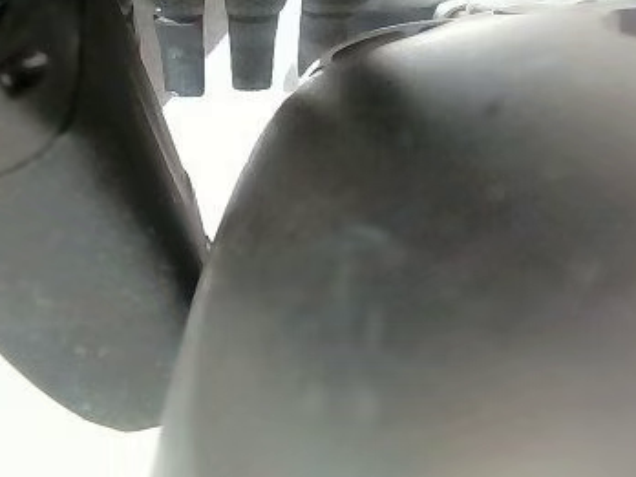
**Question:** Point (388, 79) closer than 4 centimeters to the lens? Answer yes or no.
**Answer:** No

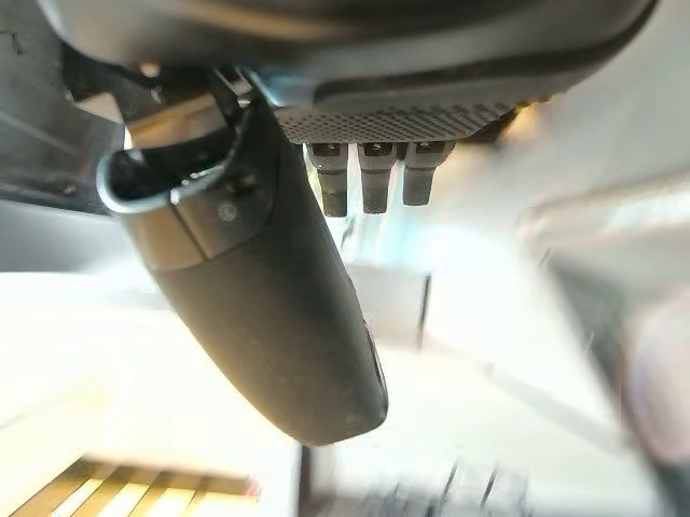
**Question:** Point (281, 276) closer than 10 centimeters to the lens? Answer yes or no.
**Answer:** Yes

